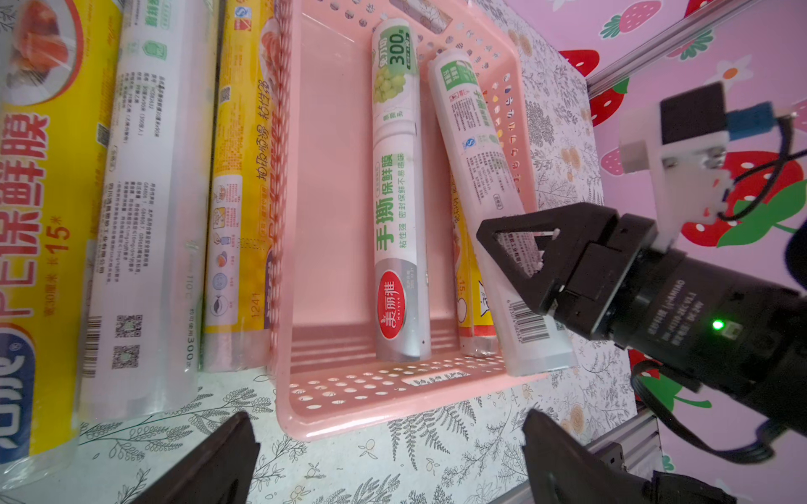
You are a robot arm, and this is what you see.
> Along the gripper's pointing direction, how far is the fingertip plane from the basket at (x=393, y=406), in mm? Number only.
52
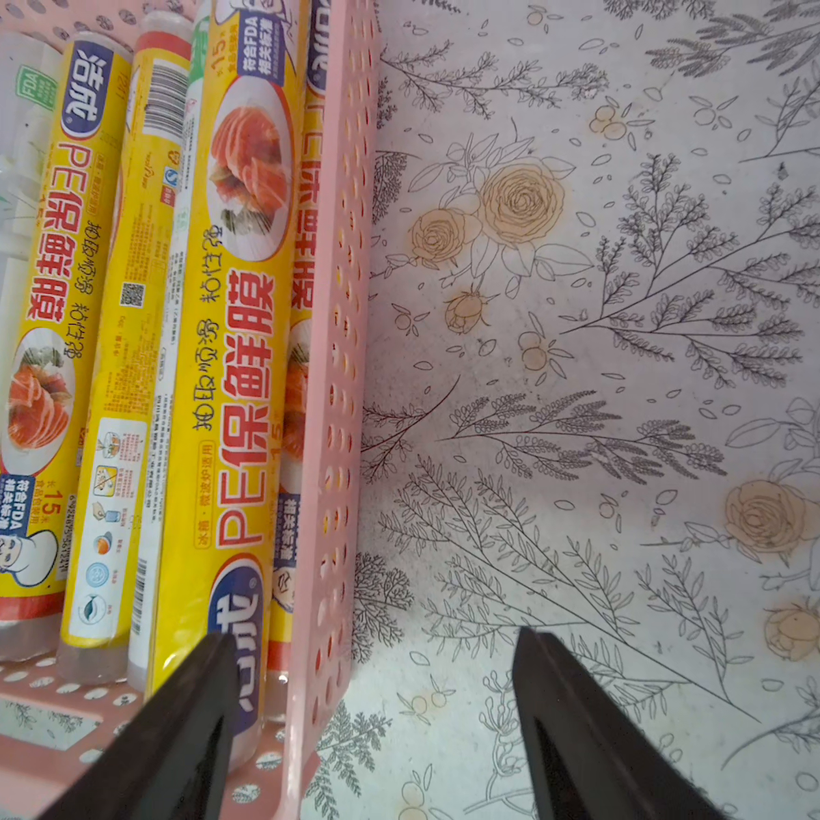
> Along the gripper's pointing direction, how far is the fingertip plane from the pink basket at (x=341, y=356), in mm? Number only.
100
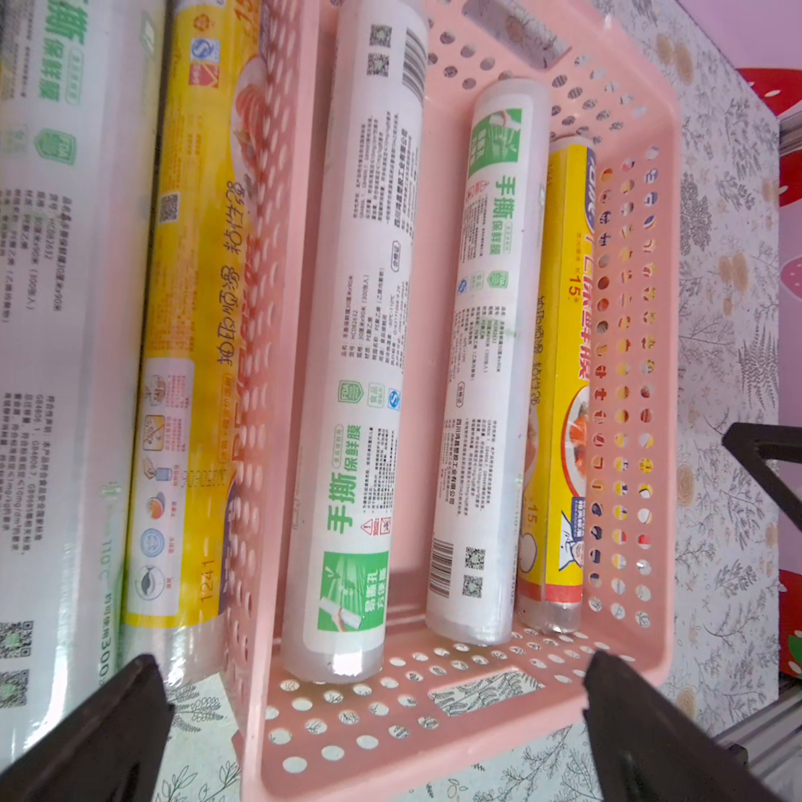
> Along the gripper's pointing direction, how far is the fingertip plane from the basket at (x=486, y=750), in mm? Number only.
44
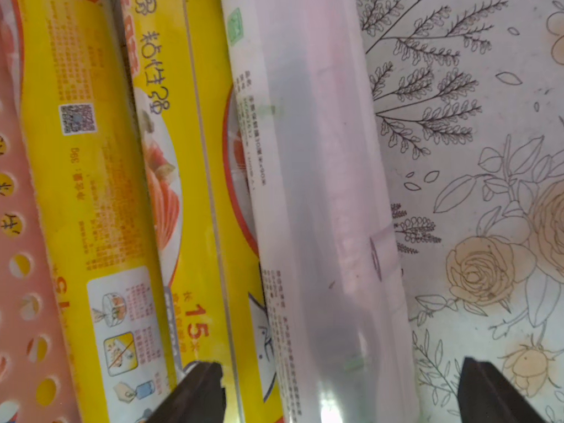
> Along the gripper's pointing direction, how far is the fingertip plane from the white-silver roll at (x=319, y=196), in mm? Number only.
38
